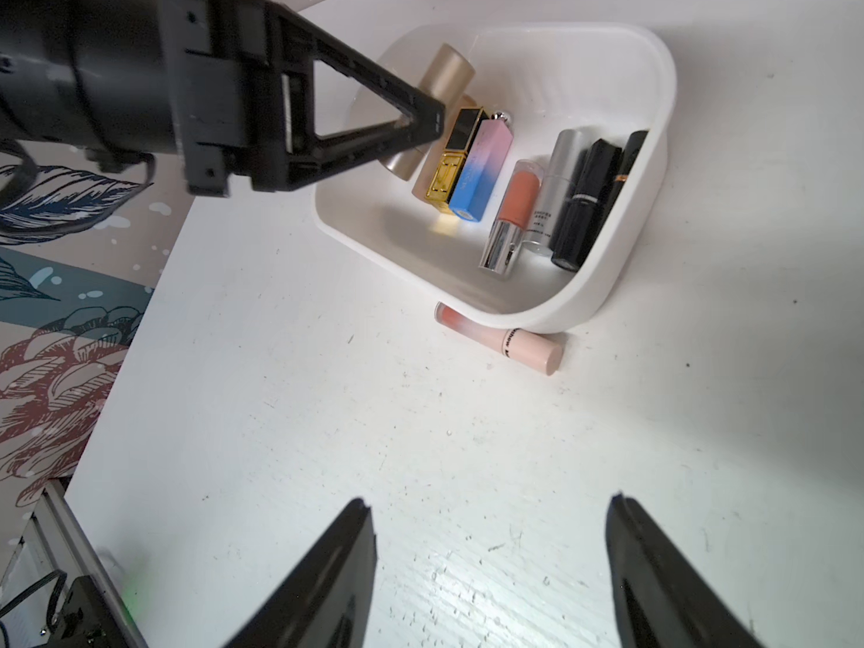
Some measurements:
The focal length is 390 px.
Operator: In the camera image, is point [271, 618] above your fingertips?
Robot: No.
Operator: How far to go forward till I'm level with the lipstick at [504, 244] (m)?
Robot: 0.187 m.
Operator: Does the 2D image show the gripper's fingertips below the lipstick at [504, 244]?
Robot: Yes.
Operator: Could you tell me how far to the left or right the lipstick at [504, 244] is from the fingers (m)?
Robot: Maybe 0.010 m to the right.
